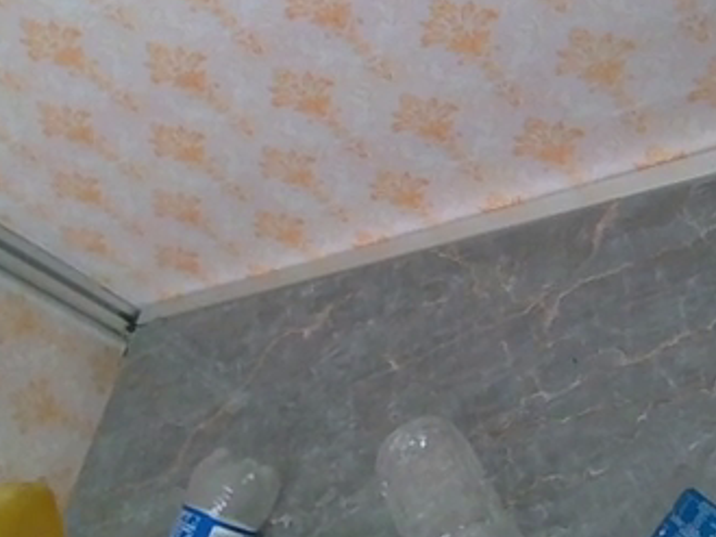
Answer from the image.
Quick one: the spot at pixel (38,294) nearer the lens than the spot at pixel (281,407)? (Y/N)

N

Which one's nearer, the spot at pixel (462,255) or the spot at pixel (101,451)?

The spot at pixel (462,255)

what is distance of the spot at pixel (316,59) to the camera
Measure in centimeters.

About 61.3cm

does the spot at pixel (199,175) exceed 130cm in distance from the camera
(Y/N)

N

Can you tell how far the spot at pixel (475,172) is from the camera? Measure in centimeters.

About 68.0cm

